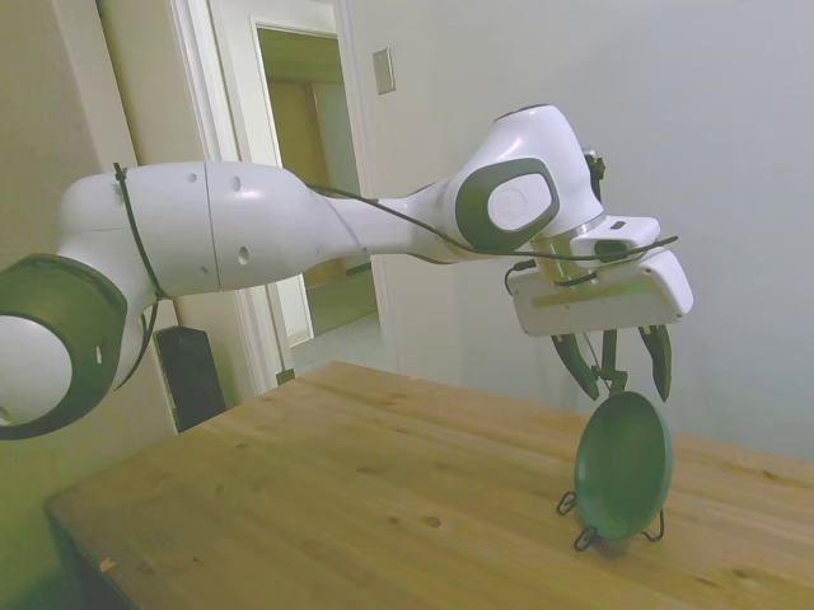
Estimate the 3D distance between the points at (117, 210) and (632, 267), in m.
0.450
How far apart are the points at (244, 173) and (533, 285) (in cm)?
35.0
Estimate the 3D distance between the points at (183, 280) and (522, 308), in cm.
39.0
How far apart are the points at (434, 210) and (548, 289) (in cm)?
17.2
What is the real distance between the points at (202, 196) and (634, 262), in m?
0.393
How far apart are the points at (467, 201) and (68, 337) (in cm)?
32.7
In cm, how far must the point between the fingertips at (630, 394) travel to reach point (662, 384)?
5.2
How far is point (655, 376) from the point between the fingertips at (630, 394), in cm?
5.4
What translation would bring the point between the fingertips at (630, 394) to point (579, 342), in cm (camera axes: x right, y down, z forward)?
-5.4, -6.0, 1.9
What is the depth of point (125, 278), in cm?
36.8
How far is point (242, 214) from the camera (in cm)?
38.1
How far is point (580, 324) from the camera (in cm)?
57.0
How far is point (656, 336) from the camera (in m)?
0.522
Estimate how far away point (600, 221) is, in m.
0.513
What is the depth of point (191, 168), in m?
0.389
